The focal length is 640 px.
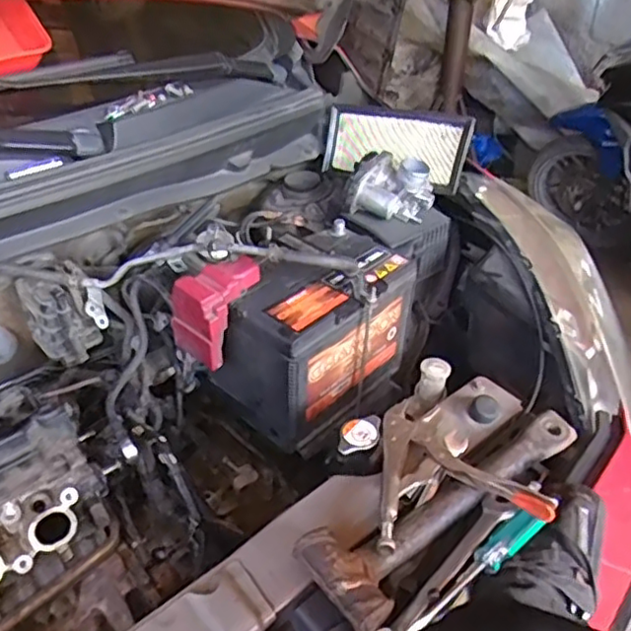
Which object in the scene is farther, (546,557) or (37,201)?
(37,201)

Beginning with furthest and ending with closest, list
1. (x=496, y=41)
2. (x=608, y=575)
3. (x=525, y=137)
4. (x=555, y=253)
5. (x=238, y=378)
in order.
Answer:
(x=525, y=137) → (x=496, y=41) → (x=608, y=575) → (x=555, y=253) → (x=238, y=378)

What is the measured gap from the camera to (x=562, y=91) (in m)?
2.300

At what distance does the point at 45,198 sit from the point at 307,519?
1.526 ft

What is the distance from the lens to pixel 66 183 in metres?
0.747

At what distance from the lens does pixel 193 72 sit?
0.936 meters

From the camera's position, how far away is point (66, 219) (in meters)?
0.786

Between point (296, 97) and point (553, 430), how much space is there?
63.7cm

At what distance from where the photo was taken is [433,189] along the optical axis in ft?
3.283

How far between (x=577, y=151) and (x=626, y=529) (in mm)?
1230

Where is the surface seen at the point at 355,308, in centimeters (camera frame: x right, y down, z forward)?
(5.0, -0.9, 80.3)

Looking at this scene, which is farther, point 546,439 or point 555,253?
point 555,253

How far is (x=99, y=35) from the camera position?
2.006 metres

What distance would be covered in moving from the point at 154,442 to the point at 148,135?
0.408 meters

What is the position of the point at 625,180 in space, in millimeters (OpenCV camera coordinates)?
(1021, -443, 2092)

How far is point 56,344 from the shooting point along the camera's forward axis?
90.8cm

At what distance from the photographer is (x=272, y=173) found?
42.52 inches

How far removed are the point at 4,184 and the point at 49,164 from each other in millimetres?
59

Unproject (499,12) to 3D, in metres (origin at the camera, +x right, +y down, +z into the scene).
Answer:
(0.633, -1.043, 2.186)

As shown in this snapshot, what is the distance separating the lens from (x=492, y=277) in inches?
35.55

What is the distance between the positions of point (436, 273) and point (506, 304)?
0.183 m

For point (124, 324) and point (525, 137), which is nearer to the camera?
point (124, 324)

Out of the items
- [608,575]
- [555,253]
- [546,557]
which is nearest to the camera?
[546,557]
